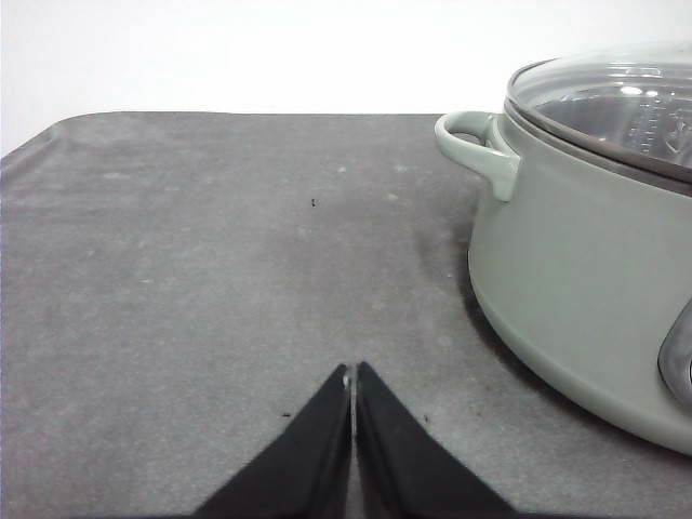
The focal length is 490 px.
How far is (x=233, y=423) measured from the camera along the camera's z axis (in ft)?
0.843

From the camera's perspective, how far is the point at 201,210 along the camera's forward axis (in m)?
0.457

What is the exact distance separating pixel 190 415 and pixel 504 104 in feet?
0.787

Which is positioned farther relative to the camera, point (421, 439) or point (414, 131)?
point (414, 131)

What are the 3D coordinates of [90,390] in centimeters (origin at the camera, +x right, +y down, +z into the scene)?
(-14.9, 7.3, 27.4)

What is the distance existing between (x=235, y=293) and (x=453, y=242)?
0.605 ft

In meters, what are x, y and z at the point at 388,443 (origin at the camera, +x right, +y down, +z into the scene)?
(0.005, 0.033, 0.087)

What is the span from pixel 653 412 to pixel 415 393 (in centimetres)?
11.4

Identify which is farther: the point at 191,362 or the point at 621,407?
the point at 191,362

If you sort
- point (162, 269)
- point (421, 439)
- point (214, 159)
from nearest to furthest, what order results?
1. point (421, 439)
2. point (162, 269)
3. point (214, 159)

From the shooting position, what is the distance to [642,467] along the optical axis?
23.8 cm

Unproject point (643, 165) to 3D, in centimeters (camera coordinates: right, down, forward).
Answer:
(10.7, -3.5, 18.6)

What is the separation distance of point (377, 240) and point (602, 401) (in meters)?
0.225

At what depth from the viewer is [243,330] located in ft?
1.041

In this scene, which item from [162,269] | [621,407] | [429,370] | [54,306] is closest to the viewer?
[621,407]

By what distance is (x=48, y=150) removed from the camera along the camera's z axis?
0.581m

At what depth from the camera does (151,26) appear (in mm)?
651

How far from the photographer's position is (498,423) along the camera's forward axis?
25.9 centimetres

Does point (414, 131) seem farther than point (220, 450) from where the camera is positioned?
Yes

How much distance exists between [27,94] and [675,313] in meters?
0.798

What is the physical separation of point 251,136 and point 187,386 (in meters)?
0.432

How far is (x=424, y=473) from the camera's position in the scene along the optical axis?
78 millimetres

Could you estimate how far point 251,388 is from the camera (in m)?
0.277
